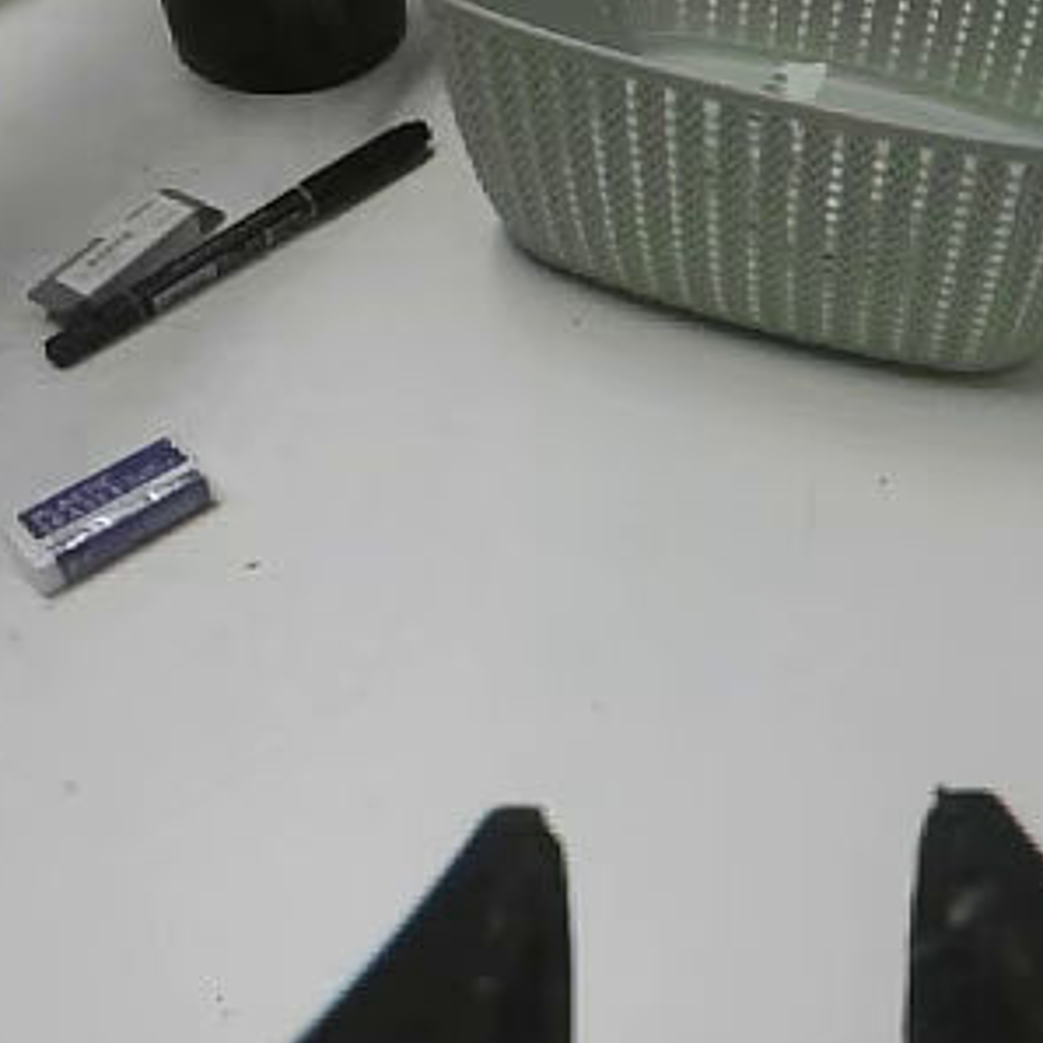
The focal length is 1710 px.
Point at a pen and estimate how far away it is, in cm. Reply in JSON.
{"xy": [232, 243], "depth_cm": 50.2}
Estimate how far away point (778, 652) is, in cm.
42.3
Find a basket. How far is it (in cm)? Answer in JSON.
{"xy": [831, 183], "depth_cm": 42.9}
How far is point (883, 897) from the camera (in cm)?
38.1
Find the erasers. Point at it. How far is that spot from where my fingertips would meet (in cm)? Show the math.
Where the fingertips would meet: pixel (750, 933), depth ≈ 12.1 cm
Erasers: pixel (110, 505), depth ≈ 43.1 cm
Forward = object depth − fingertip depth = 43.1 − 12.1 = 31.0 cm
Right of the fingertips ≈ -16.3 cm
Down from the fingertips ≈ -4.2 cm
Total distance = √(forward² + right² + down²) = √(31.0² + (-16.3)² + (-4.2)²) = 35.3 cm
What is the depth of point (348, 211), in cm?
52.3
